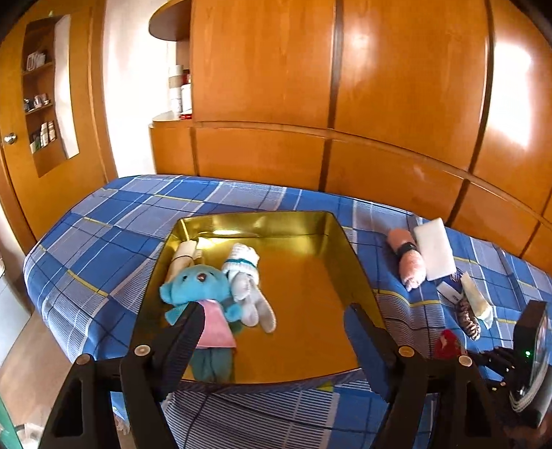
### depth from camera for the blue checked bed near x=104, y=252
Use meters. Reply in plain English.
Along the camera's viewing axis, the blue checked bed near x=104, y=252 is 0.343 meters out.

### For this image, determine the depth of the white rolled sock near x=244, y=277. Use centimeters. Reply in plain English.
The white rolled sock near x=244, y=277 appears at a camera distance of 26.9 centimeters.

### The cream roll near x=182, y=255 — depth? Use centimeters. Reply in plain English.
Relative to the camera, the cream roll near x=182, y=255 sits at a depth of 30.7 centimeters.

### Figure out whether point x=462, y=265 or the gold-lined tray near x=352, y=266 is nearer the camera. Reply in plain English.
The gold-lined tray near x=352, y=266 and point x=462, y=265 differ in depth, and the closer of them is the gold-lined tray near x=352, y=266.

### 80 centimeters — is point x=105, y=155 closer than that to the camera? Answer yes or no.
No

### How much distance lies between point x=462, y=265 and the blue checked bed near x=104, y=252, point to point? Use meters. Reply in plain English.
In the real scene, point x=462, y=265 and the blue checked bed near x=104, y=252 are separated by 0.733 meters, point to point.

